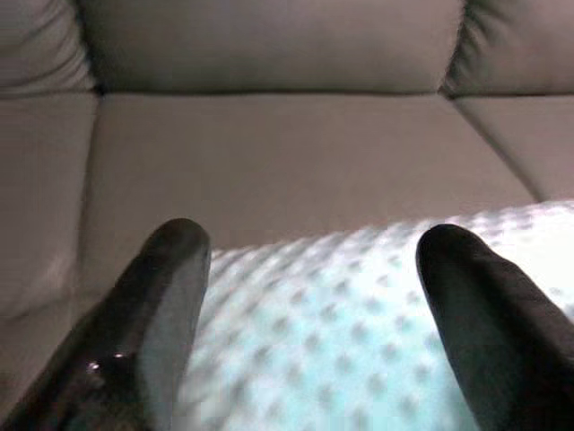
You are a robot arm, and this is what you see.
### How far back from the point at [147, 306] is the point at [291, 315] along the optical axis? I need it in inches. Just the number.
6.0

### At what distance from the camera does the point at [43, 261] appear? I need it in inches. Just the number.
13.3

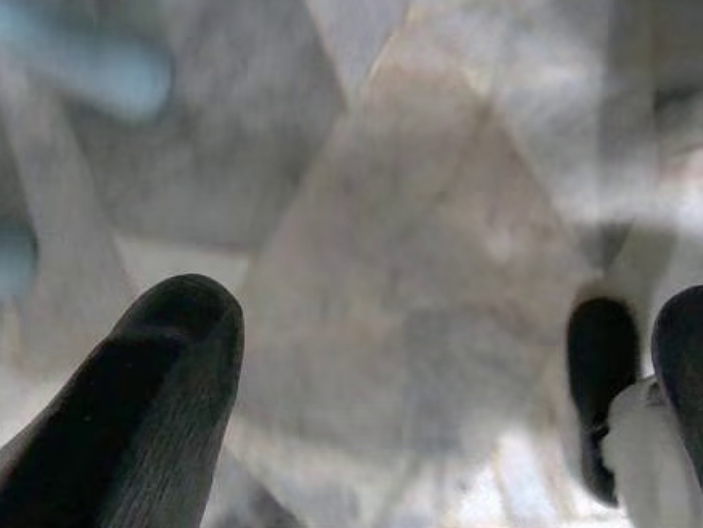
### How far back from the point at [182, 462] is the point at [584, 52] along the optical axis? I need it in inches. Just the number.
21.3

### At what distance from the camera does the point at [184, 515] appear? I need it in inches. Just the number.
3.2

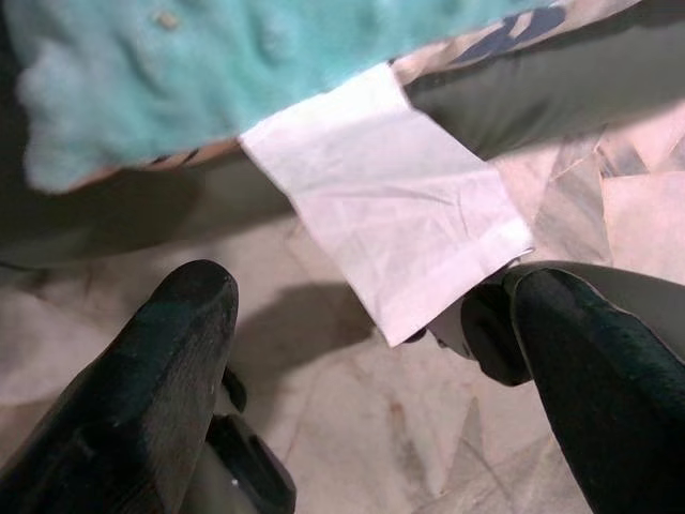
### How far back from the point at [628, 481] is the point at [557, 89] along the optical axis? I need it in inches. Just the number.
7.4

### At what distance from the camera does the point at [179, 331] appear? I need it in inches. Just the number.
2.7

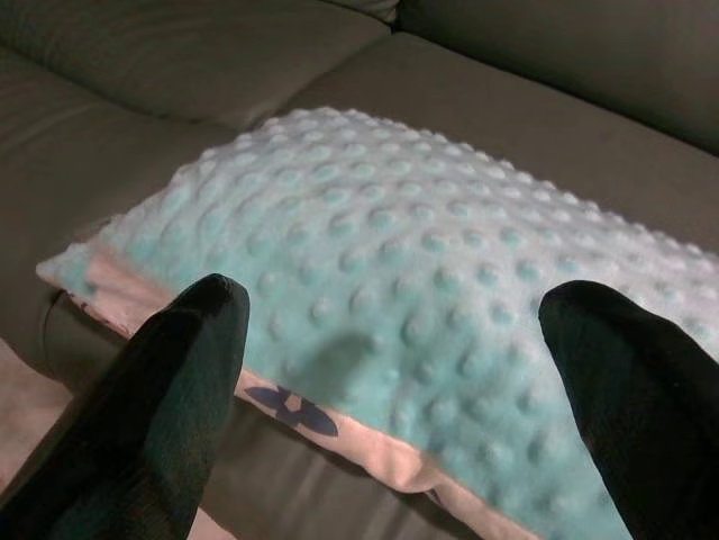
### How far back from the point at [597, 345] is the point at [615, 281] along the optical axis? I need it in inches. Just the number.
4.6

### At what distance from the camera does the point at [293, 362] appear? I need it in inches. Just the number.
7.8

